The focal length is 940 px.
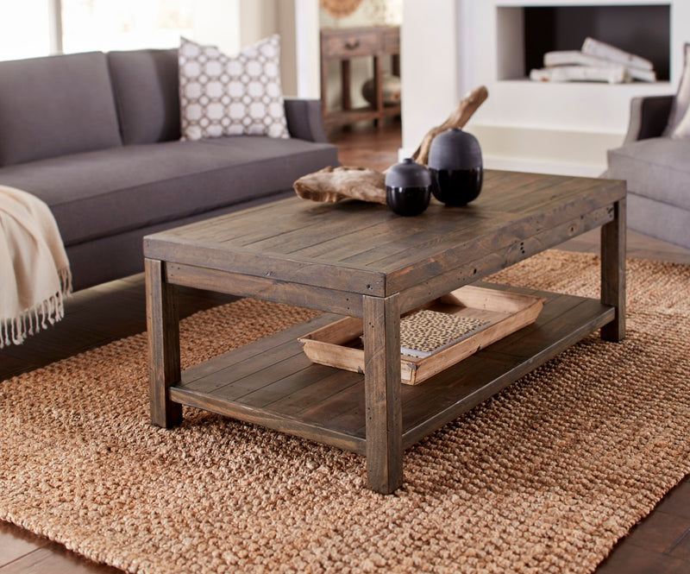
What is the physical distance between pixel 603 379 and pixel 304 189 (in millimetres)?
951

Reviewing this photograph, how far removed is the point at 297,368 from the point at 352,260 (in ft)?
1.55

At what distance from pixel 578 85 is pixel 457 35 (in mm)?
812

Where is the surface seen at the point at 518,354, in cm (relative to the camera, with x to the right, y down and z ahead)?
(44, 17, 240)

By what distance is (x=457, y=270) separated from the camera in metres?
2.05

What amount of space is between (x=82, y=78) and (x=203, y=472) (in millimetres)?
2345

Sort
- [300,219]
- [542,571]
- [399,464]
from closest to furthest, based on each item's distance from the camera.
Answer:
[542,571] < [399,464] < [300,219]

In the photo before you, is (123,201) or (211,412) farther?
(123,201)

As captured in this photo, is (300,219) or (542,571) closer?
(542,571)

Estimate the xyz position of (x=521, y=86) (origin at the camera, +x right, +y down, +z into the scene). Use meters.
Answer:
(1.03, -1.17, 5.47)

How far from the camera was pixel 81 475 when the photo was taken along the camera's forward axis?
2.04 m

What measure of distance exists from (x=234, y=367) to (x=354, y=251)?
20.3 inches

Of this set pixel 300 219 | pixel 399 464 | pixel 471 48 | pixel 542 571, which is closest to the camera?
pixel 542 571

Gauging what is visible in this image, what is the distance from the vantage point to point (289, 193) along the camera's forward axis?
393 cm

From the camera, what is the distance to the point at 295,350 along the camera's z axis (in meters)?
2.45

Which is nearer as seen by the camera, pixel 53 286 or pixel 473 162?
pixel 473 162

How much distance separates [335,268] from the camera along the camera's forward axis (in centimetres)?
190

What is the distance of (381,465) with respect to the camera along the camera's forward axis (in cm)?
190

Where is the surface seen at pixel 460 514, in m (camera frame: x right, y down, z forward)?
(0.22, 0.44, 1.82)

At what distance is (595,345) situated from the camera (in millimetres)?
2777

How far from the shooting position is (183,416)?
2367 mm

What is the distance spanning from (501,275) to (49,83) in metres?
1.94

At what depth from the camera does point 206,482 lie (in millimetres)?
1989
